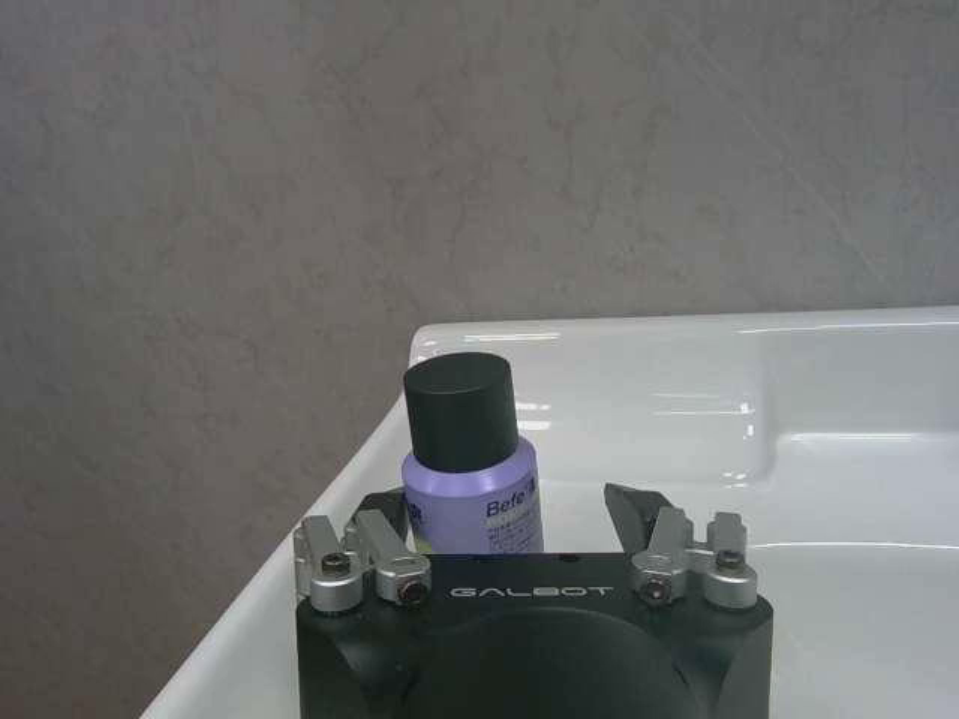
The physical width of the black cap comes out to 3cm.
Taking depth into account, the black cap seen at (460, 408) and the purple bottle seen at (471, 480) are 2cm apart.
